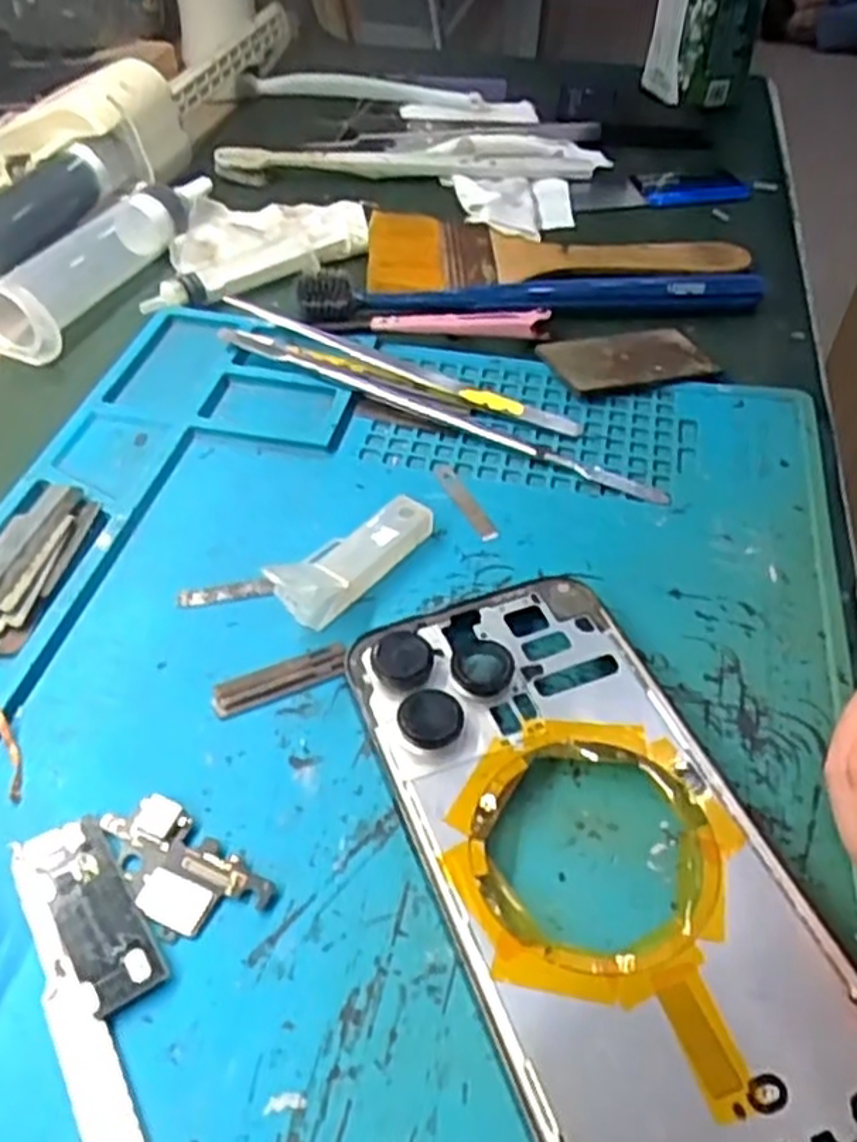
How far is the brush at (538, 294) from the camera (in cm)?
35.4
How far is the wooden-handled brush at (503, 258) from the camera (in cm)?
39.1
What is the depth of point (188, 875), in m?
0.19
